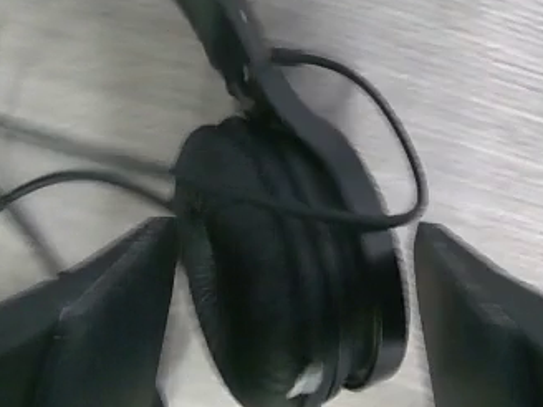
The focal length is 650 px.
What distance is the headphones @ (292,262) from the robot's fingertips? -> Measured at the fingertips, my distance to the headphones @ (292,262) is 1.1 centimetres.
